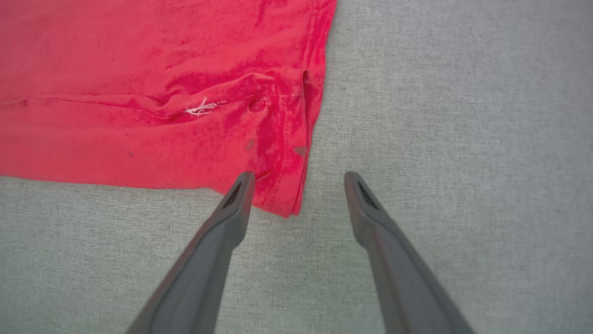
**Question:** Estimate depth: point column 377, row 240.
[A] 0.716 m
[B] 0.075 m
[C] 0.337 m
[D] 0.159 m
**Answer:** B

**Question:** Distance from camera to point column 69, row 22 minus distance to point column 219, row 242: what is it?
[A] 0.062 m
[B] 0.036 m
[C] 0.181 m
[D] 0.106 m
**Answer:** D

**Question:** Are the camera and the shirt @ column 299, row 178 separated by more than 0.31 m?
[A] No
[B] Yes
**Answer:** A

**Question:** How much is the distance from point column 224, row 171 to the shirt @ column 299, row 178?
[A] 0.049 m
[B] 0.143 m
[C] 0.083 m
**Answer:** A

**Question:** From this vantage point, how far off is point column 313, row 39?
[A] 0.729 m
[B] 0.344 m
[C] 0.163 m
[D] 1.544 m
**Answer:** C

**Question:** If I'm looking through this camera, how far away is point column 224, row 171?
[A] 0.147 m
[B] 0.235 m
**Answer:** A

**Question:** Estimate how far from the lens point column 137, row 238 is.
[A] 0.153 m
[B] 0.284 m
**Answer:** A

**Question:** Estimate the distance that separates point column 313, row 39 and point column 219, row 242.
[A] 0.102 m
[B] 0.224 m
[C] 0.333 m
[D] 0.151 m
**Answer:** D

